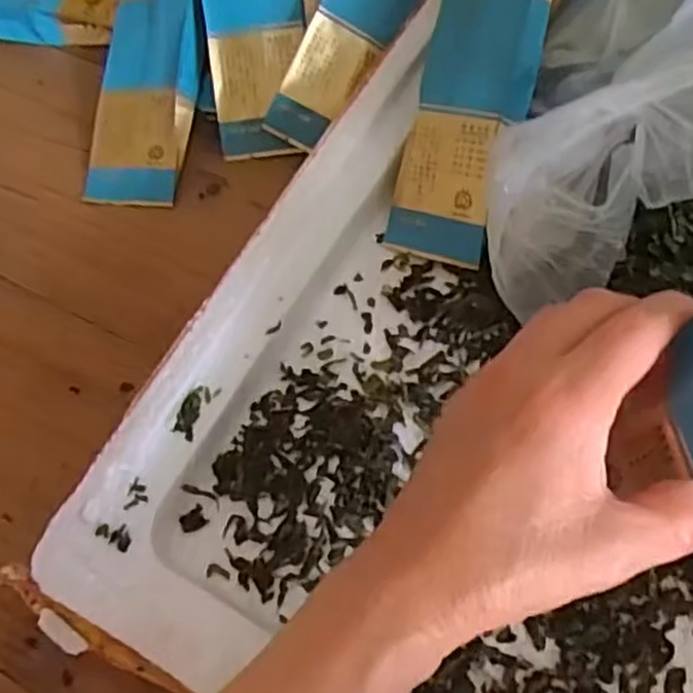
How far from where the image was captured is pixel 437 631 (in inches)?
8.85

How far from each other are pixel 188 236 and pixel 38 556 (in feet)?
0.613

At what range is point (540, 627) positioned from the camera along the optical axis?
0.286 m

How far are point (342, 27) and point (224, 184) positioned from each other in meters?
0.108

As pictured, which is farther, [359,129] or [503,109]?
[359,129]

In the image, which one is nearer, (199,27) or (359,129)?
(359,129)

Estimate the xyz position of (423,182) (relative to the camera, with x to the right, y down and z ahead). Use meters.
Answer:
(0.037, -0.079, 0.351)

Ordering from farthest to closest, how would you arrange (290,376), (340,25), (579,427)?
(340,25)
(290,376)
(579,427)

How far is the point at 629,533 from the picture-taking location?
22.2 cm

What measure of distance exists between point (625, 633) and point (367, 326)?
0.170 metres

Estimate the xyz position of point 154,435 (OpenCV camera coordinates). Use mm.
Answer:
(-79, 37, 317)

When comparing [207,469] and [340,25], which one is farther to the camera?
[340,25]

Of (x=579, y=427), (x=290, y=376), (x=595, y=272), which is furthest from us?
(x=290, y=376)

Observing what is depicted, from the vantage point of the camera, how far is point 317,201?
0.357 metres

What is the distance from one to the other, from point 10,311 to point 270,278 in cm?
15.7

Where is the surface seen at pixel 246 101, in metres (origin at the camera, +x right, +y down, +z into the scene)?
(-0.056, -0.139, 0.423)

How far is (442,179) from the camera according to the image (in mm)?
345

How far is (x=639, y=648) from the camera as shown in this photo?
0.272 m

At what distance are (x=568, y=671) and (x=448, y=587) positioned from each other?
0.093m

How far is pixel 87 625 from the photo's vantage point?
0.960 feet

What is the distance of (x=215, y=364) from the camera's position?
328mm

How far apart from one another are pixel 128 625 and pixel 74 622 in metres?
0.020

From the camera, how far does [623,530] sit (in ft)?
0.728
